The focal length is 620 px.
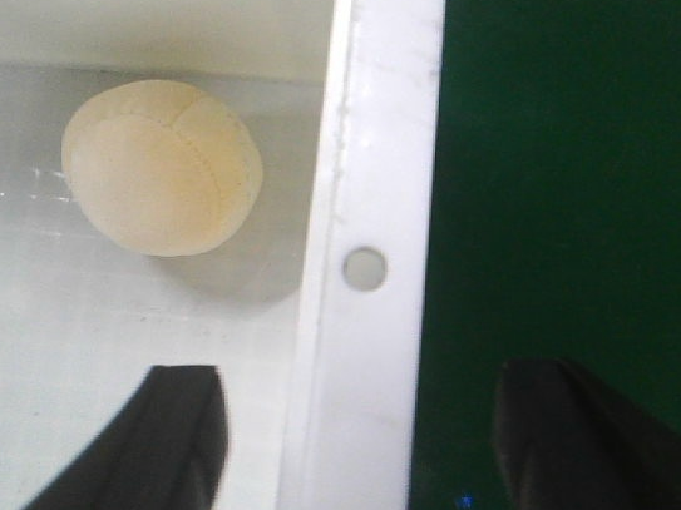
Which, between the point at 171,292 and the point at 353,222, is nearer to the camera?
the point at 353,222

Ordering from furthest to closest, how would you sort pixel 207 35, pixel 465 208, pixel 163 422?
1. pixel 465 208
2. pixel 207 35
3. pixel 163 422

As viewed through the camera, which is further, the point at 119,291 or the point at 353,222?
the point at 119,291

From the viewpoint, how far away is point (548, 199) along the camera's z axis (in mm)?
321

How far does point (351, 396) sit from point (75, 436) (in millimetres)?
261

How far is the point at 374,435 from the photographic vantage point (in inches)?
3.49

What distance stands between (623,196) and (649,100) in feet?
0.17

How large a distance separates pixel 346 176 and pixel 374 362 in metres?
0.03

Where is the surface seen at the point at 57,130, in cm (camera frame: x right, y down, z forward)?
(-14.9, -6.6, 33.5)

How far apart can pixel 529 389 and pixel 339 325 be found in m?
0.04

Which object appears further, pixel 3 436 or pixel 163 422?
pixel 3 436

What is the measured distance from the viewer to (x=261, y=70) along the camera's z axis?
318 mm

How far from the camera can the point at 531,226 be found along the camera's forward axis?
0.32 m

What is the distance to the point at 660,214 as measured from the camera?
1.039 ft

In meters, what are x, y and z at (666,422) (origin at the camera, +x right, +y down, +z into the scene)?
(0.161, 0.083, 0.306)

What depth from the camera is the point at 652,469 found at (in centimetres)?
7.6

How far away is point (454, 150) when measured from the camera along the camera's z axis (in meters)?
0.33

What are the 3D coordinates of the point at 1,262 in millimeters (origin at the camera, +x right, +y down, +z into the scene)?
(-172, 4, 325)

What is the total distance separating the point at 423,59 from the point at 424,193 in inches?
0.88

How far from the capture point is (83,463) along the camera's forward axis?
0.281 ft

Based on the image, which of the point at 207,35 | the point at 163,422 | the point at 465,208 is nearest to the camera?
the point at 163,422

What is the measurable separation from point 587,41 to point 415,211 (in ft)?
0.93

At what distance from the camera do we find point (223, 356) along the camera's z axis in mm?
311
